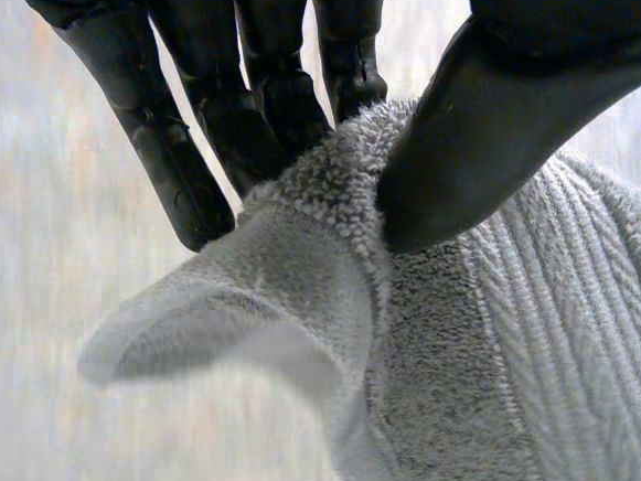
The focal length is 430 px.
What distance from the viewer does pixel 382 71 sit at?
26.16 inches

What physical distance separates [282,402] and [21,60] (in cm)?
51.9

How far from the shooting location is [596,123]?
82.9cm

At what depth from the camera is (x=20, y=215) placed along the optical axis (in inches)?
19.27

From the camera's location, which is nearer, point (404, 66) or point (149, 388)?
point (149, 388)

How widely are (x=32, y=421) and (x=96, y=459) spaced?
82 millimetres

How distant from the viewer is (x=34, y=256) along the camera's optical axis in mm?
492

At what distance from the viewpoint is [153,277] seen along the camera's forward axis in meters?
0.533

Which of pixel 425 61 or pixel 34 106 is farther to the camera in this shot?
pixel 425 61

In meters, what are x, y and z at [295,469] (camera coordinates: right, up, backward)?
(-0.034, -0.312, -0.586)

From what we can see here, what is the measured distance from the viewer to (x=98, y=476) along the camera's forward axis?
0.504 meters

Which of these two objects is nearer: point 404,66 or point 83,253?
point 83,253

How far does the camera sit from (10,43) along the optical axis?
0.492m

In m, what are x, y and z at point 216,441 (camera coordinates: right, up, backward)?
(-0.132, -0.258, -0.552)

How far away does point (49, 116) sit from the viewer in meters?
0.502

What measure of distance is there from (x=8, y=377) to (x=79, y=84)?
0.342m

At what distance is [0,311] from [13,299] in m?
0.018

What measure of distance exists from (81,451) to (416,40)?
734 millimetres

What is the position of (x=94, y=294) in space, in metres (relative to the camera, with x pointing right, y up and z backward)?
(-0.265, -0.063, -0.511)

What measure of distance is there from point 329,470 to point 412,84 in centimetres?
59.1

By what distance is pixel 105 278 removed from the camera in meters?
0.516
